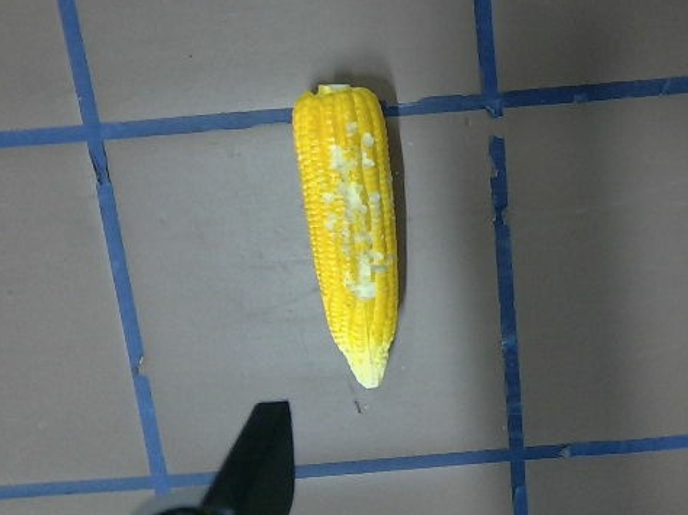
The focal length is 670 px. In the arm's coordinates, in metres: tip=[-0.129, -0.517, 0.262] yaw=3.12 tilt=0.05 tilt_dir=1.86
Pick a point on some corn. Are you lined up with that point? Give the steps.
Corn: pixel (341, 141)
Where the gripper would land: (456, 198)
Error right in the picture ≈ -0.063 m
Error up in the picture ≈ 0.043 m
Picture right, in the arm's axes = (cos(yaw), sin(yaw)) = (cos(3.12), sin(3.12)) = (-1.000, 0.022)
Picture up, in the arm's axes = (-sin(yaw), cos(yaw)) = (-0.022, -1.000)
Move = error right × picture right + error up × picture up = -0.063 × (-1.000, 0.022) + 0.043 × (-0.022, -1.000) = (0.062, -0.044) m
New position = tip + move = (-0.129, -0.517) + (0.062, -0.044) = (-0.067, -0.561) m
Distance to move = √(0.062² + (-0.044)²) = 0.076 m
Lined up (within 0.02 m)? 0.076 ≥ 0.02, so no
